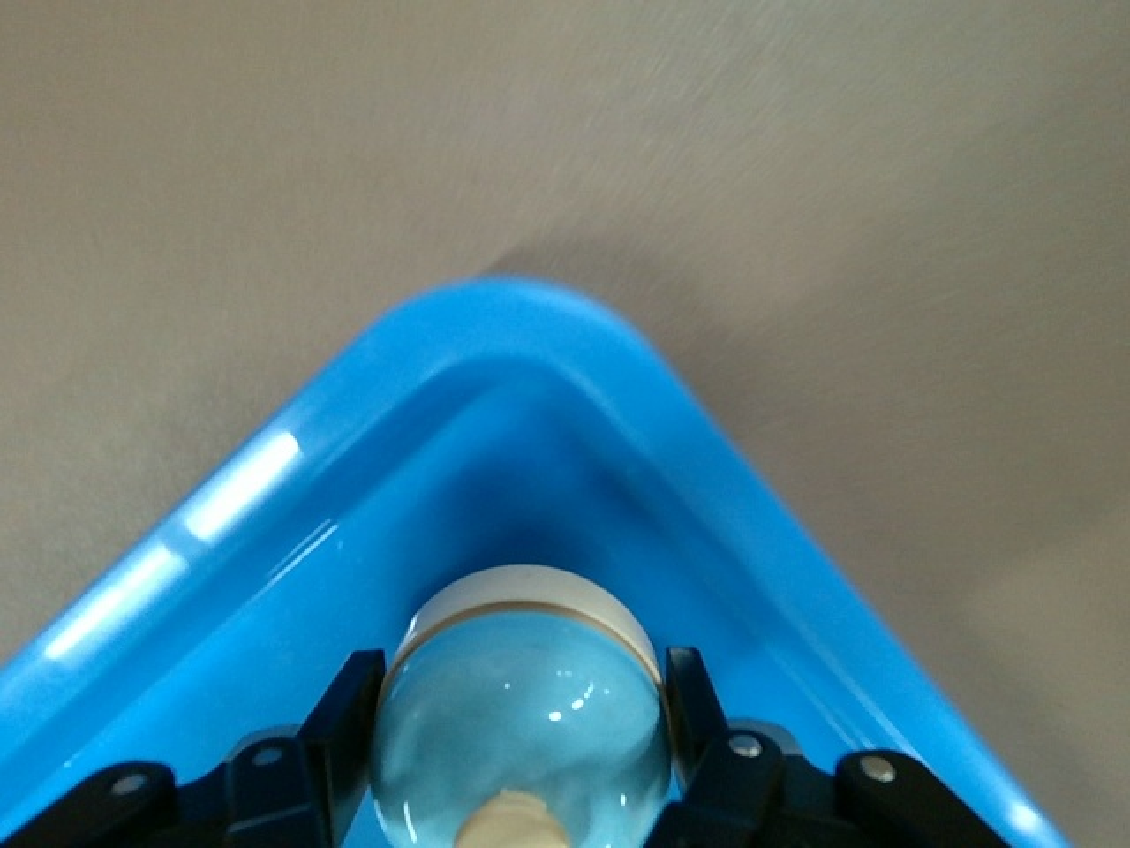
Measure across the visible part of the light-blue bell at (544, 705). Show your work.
Real size: about 5.4 cm
Endpoints: (378, 705), (664, 705)
Apparent size = 664 - 378 = 286 px
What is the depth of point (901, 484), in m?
0.165
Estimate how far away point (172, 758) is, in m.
0.173
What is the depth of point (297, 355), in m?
0.155
